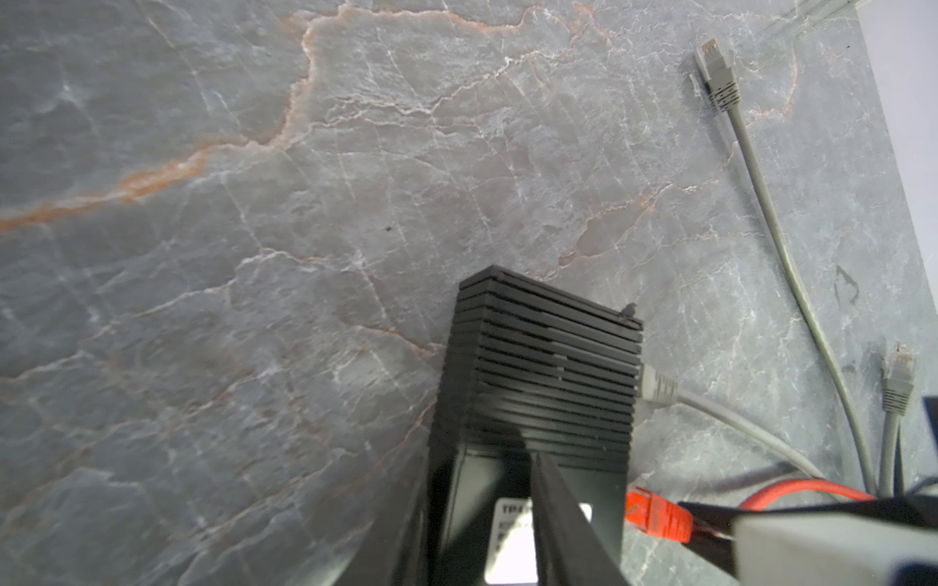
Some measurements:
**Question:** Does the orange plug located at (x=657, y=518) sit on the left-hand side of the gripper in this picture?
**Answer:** no

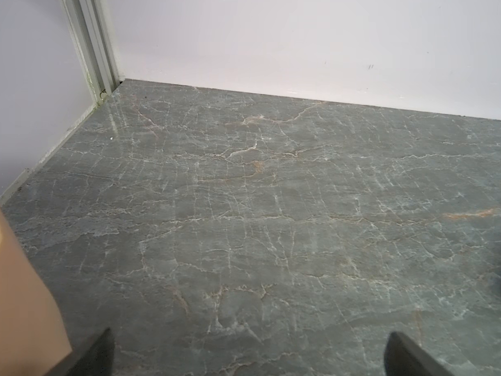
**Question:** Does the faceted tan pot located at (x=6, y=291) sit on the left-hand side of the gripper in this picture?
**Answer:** yes

